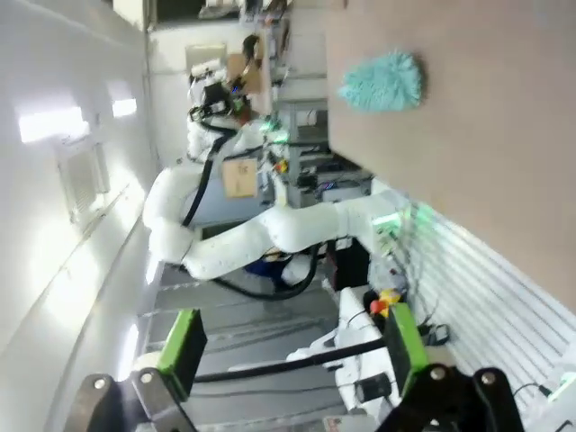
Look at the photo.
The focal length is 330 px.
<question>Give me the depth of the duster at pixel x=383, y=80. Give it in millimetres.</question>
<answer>565</answer>
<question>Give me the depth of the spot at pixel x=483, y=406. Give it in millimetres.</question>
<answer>74</answer>
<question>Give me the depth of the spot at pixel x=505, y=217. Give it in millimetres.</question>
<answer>379</answer>
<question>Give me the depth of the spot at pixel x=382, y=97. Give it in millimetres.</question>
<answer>587</answer>
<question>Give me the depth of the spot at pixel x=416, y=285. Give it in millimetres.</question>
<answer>883</answer>
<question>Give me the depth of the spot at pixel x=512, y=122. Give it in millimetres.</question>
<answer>336</answer>
